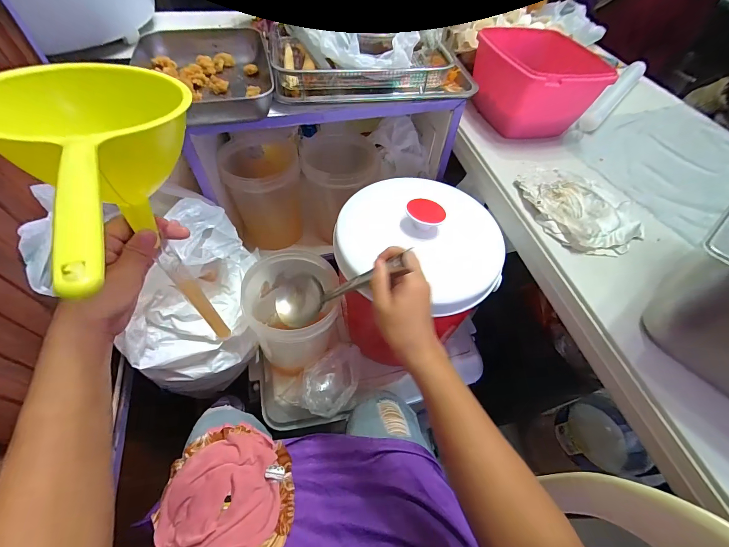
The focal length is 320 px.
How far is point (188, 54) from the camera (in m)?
0.50
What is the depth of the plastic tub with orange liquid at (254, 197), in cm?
76.9
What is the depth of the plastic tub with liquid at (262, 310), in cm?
61.8
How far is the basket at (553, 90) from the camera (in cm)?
62.1
